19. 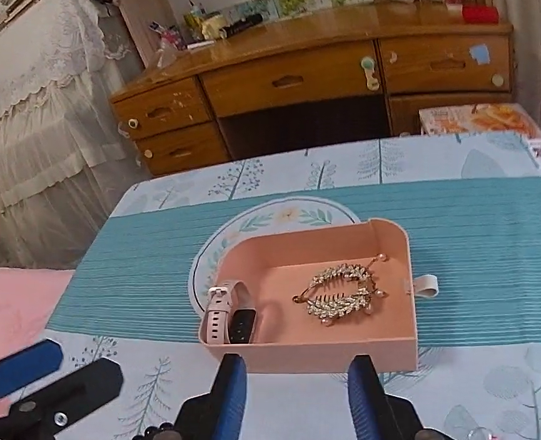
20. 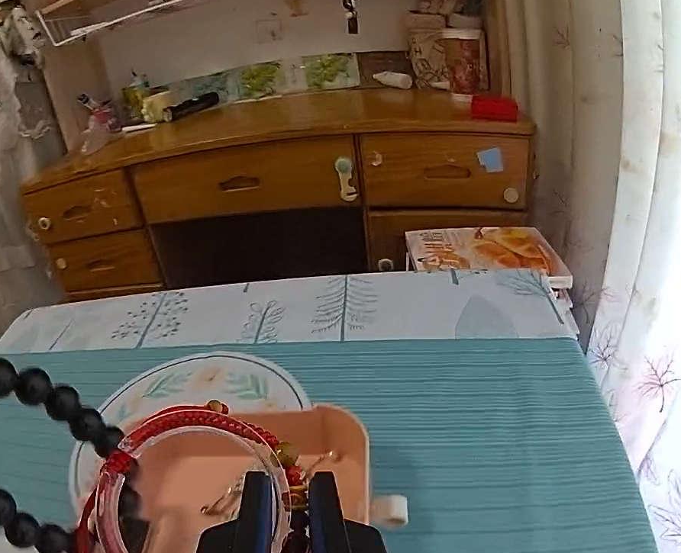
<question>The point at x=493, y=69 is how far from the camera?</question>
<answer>Approximately 1144 mm.</answer>
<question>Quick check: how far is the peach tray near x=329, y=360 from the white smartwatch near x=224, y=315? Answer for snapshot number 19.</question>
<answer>Approximately 106 mm.</answer>
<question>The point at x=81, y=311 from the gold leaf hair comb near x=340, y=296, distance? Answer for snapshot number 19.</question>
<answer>Approximately 375 mm.</answer>
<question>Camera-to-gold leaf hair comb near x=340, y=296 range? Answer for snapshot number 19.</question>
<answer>Approximately 381 mm.</answer>
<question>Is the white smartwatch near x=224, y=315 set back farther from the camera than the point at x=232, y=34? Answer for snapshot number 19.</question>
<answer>Nope.</answer>
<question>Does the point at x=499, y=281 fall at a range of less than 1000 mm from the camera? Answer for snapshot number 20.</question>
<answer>Yep.</answer>
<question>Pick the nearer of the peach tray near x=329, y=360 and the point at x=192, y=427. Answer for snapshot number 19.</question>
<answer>The point at x=192, y=427.</answer>
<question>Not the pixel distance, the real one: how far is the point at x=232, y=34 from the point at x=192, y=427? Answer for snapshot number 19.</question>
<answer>Approximately 1569 mm.</answer>
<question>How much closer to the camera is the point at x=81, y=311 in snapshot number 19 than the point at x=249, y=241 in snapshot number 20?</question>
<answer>677 mm.</answer>
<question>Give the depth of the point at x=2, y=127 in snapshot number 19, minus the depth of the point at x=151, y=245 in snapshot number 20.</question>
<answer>342 mm.</answer>
